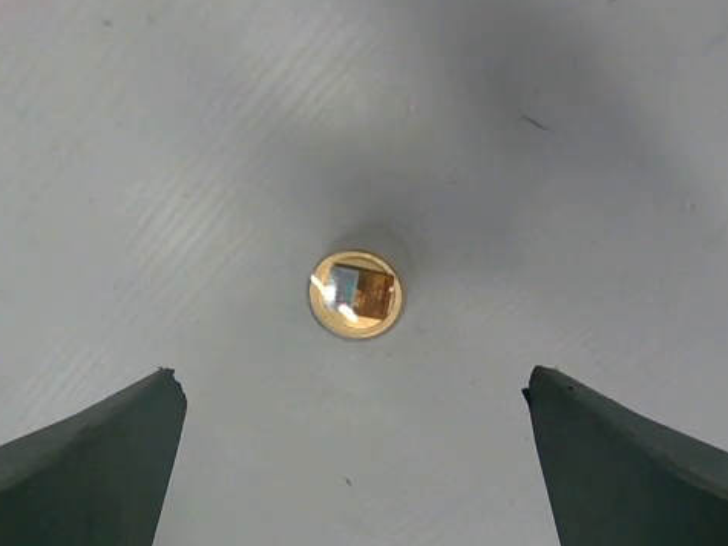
For this image, determine the depth of the spot at pixel (612,500). Spell it out.
one hundred millimetres
what depth is the spot at pixel (8,413) at
Spell it out.
two hundred seventy-four millimetres
Please tell me the depth of the spot at pixel (653,232) as seen from the camera. Spell it out.
two hundred thirty-one millimetres
